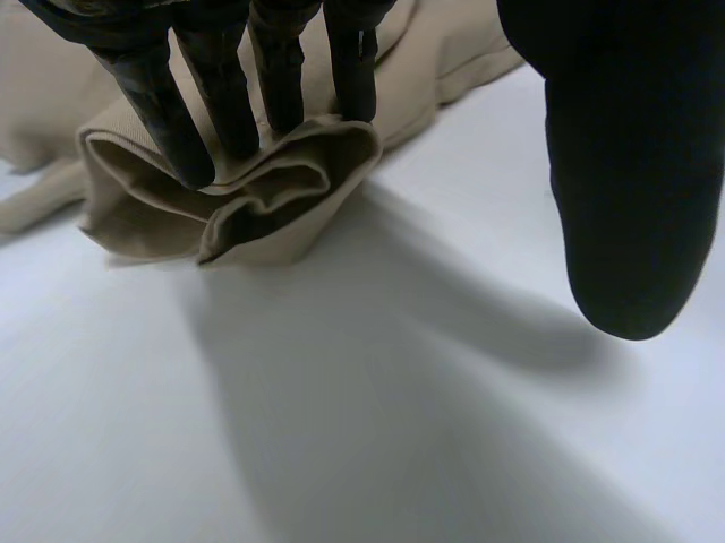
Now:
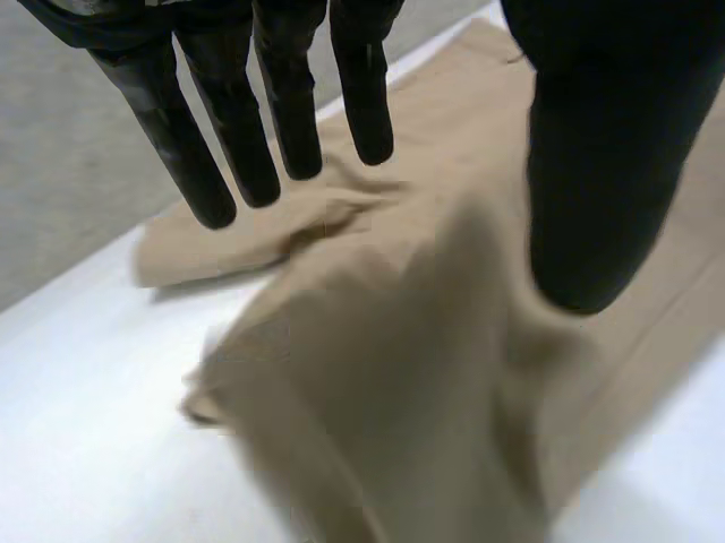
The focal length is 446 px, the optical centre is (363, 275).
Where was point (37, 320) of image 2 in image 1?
out of view
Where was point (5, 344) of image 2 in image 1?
out of view
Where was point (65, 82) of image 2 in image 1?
out of view
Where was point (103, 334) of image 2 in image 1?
out of view
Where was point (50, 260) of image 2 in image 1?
out of view
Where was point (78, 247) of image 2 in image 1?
out of view
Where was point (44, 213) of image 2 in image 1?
out of view
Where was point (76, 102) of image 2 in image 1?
out of view
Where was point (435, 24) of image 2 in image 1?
out of view
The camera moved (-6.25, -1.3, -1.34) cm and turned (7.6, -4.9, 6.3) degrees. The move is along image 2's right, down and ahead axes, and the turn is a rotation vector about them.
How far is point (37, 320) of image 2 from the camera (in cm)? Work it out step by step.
In image 1: out of view, so can't triangulate
Depth by eye: about 56.2 cm
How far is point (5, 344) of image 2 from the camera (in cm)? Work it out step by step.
In image 1: out of view, so can't triangulate
Depth by eye: about 54.6 cm
